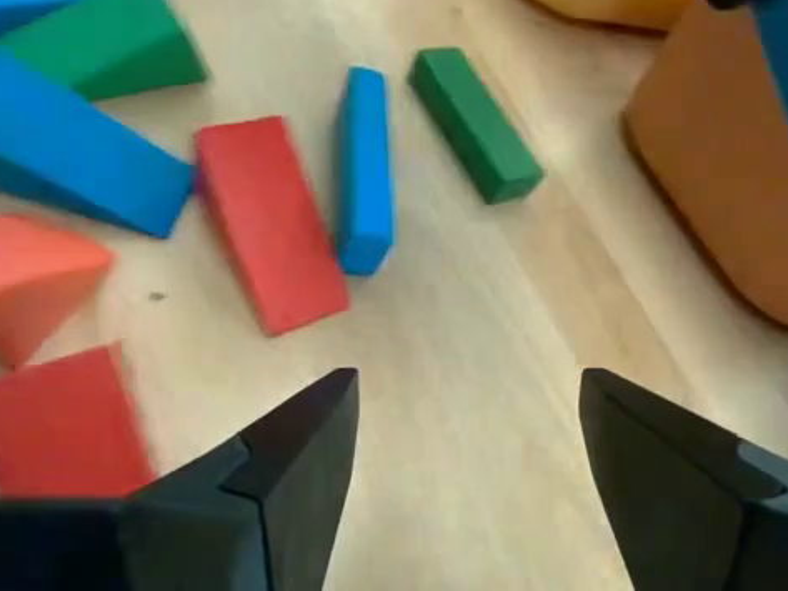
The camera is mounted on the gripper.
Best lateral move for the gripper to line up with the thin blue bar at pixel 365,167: left.
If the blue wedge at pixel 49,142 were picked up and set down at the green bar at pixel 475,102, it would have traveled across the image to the right.
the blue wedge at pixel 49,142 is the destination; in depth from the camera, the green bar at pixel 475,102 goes closer
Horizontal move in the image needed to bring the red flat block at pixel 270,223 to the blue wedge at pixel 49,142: left.
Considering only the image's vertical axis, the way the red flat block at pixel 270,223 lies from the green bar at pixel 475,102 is down.
